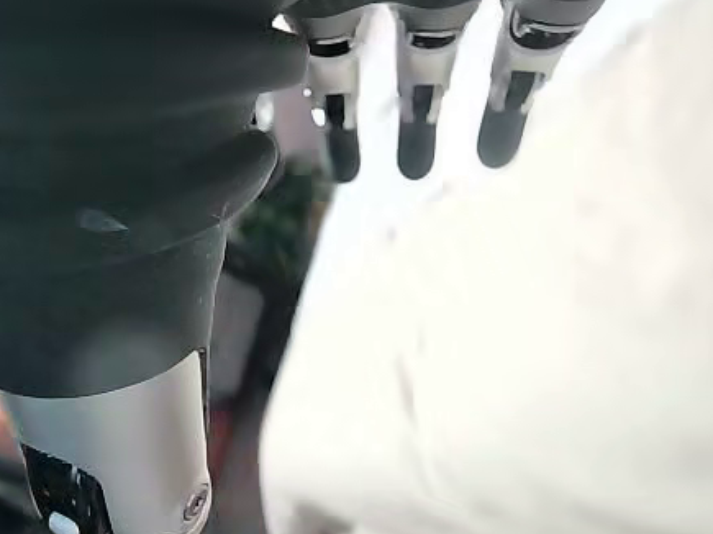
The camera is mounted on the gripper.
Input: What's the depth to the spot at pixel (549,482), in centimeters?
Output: Roughly 41.3 cm
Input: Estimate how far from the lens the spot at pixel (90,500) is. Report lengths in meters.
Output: Roughly 0.068 m
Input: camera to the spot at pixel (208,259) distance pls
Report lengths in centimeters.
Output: Roughly 6.6 cm
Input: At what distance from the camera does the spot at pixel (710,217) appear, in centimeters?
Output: Roughly 34.5 cm
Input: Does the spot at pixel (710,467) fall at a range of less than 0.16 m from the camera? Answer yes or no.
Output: No
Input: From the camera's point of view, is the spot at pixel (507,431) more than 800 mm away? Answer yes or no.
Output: No
